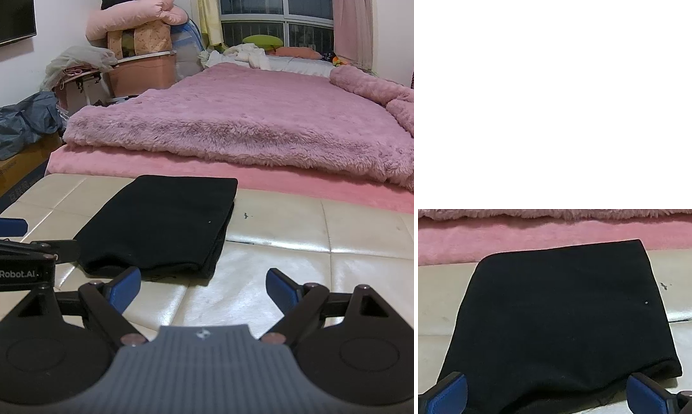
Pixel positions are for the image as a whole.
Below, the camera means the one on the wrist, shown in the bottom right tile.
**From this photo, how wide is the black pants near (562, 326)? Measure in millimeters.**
246 millimeters.

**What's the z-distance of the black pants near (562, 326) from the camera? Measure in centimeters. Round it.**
35 centimeters.

